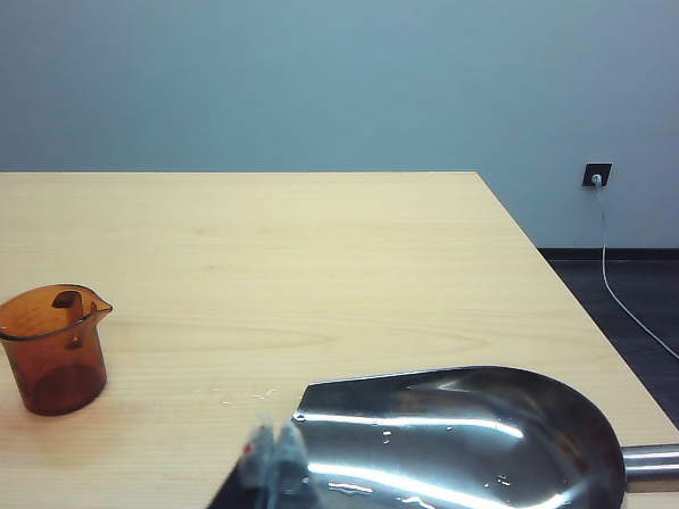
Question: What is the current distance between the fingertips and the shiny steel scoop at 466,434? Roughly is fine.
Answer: 20cm

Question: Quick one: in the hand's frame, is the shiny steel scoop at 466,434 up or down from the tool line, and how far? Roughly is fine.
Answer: 15cm down

